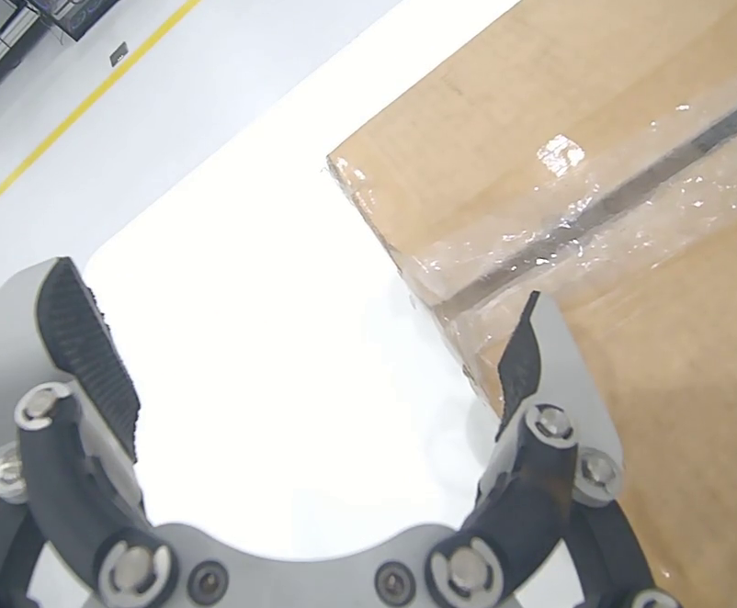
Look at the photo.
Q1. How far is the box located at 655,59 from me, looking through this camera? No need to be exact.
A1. 19 centimetres

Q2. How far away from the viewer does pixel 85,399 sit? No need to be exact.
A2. 9 centimetres

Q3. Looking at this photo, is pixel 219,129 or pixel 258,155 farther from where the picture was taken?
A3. pixel 219,129

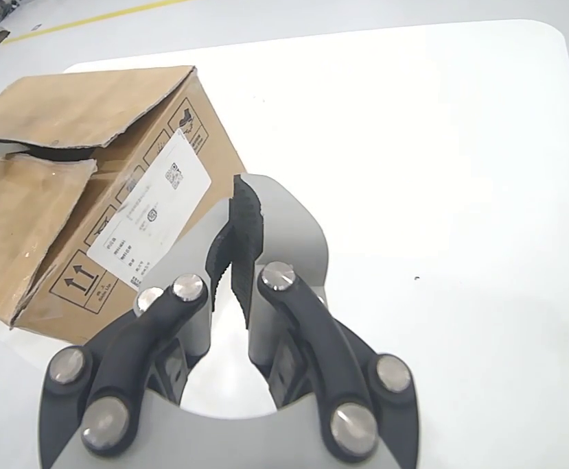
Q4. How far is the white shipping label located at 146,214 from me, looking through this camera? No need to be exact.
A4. 26 centimetres

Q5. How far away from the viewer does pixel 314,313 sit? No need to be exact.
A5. 8 centimetres

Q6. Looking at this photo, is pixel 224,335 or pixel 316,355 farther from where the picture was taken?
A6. pixel 224,335

